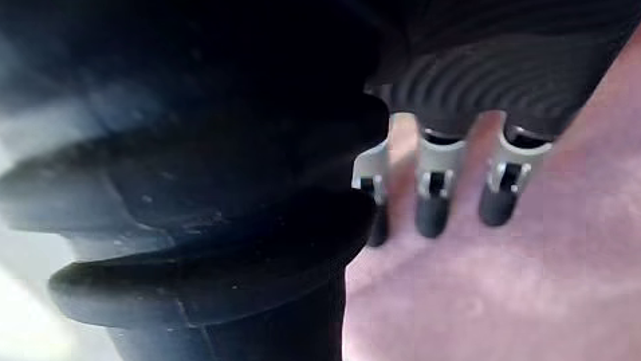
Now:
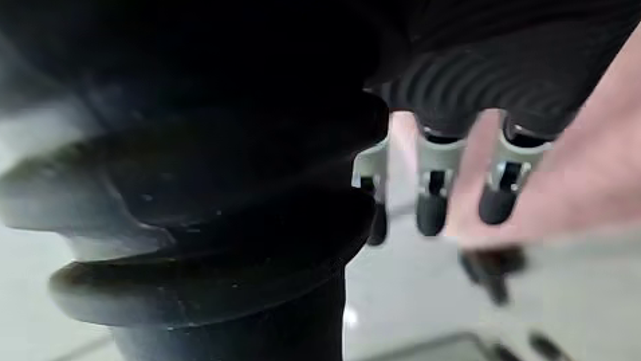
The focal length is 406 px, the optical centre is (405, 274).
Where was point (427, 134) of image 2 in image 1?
on the gripper
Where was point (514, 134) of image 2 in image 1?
on the gripper
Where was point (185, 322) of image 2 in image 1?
on the gripper
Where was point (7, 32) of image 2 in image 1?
on the gripper
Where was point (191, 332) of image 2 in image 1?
on the gripper
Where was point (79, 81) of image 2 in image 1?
on the gripper
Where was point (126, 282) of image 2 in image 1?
on the gripper
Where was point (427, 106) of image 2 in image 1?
on the gripper
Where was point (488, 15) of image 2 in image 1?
on the gripper
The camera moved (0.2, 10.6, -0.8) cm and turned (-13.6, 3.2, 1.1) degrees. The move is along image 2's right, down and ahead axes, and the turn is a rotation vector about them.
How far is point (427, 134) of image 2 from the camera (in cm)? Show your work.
In image 1: it moves with the camera, so can't triangulate
Depth ≈ 13.8 cm
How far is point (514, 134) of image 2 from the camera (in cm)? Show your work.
In image 1: it moves with the camera, so can't triangulate
Depth ≈ 13.2 cm
